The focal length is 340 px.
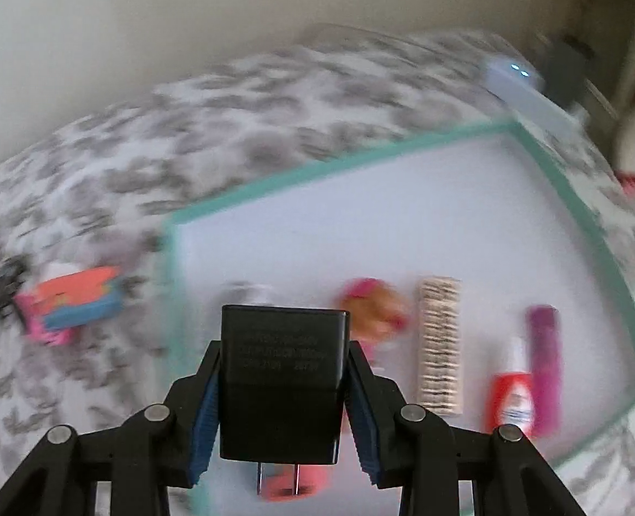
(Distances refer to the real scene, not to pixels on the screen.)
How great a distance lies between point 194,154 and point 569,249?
1.091ft

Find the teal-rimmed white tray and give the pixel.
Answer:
[592, 230]

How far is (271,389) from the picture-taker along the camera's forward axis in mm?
96

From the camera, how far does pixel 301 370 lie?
9.8 centimetres

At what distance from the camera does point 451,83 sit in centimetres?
30.2

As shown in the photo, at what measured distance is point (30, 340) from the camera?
228 mm

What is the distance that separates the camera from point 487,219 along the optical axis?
0.222 metres

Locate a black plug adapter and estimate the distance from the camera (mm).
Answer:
[283, 385], 96 mm

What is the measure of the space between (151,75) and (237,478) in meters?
0.504

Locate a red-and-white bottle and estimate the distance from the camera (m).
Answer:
(512, 396), 0.149 m

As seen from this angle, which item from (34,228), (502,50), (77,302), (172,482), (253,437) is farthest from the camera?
(502,50)

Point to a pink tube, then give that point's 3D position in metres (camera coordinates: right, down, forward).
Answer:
(545,363), at (0.140, 0.062, 0.163)

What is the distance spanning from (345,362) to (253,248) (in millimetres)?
151

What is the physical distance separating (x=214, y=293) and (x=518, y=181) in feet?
0.826

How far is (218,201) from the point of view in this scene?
230 mm

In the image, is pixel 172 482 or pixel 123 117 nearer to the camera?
pixel 172 482

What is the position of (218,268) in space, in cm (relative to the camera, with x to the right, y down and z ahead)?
(-7.0, 0.8, 23.2)

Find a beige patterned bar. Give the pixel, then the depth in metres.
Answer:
[439,346], 0.172 metres

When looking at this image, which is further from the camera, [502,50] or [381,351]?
[502,50]

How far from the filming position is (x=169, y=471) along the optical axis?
59 mm

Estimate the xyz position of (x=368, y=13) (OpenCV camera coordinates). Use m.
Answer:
(0.079, -0.330, 0.367)

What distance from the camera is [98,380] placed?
205 mm
